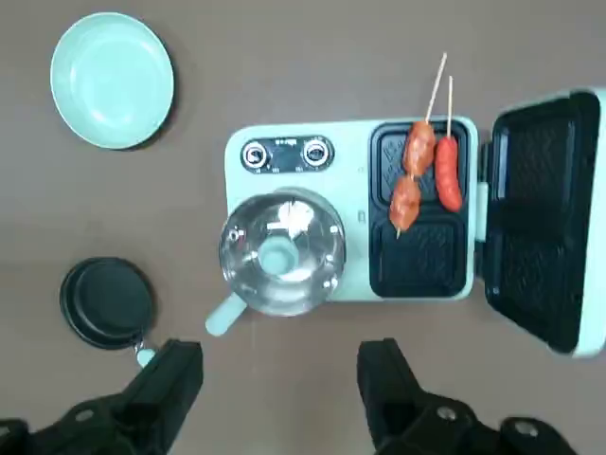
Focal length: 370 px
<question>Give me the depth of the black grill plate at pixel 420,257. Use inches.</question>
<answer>20.5</answer>
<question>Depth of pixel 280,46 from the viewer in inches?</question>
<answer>21.4</answer>
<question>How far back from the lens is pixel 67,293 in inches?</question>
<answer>24.2</answer>
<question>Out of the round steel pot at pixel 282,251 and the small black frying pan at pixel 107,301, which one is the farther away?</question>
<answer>small black frying pan</answer>
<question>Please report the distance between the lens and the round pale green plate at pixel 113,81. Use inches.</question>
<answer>22.5</answer>
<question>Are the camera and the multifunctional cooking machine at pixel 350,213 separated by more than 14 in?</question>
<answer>Yes.</answer>
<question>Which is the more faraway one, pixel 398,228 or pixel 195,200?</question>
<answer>pixel 195,200</answer>
